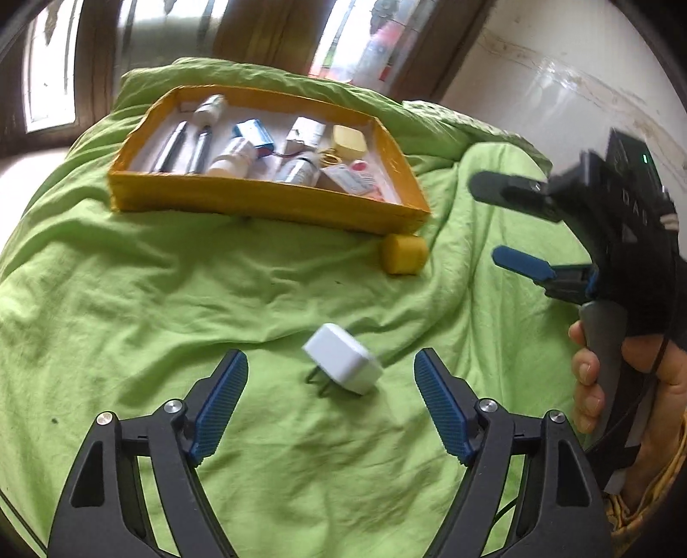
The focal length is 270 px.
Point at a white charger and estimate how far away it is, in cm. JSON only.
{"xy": [341, 364], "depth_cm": 13.8}
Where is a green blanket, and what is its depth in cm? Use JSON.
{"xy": [129, 301], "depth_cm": 14.2}
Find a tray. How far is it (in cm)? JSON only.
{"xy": [241, 195], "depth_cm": 19.7}
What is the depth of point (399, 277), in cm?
24.9
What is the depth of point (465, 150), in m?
0.43
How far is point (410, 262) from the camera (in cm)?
24.1
